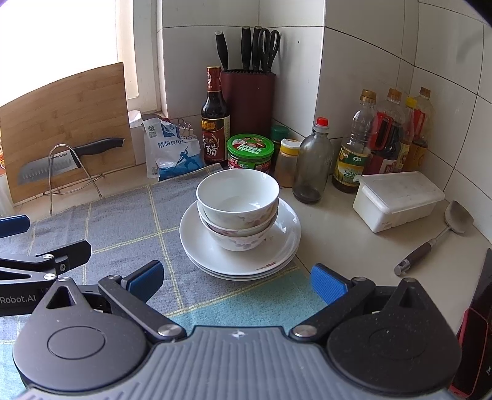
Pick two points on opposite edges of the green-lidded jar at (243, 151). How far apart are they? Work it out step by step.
True size ≈ 9.6 cm
Edges: (227, 149), (271, 155)
Apparent size = sqrt((271 - 227)^2 + (155 - 149)^2) = 44 px
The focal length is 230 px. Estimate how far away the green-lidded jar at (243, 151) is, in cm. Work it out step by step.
Distance from the camera = focal length * true size / apparent size = 230 * 9.6 / 44 = 50.2 cm
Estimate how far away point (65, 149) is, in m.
0.392
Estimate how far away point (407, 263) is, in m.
0.314
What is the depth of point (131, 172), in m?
0.559
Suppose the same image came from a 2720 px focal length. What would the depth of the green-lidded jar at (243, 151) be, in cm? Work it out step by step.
Distance from the camera = focal length * true size / apparent size = 2720 * 9.6 / 44 = 593.5 cm
